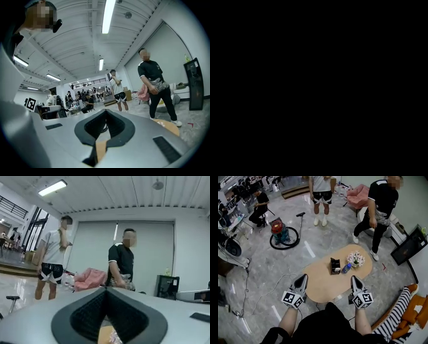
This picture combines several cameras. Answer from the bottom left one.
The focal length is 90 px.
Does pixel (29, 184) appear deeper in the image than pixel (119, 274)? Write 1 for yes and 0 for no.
1

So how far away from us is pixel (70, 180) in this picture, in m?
From the look of it, pixel (70, 180) is 1.79 m from the camera.

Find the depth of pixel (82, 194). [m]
The distance from the camera to pixel (82, 194) is 2.34 m.

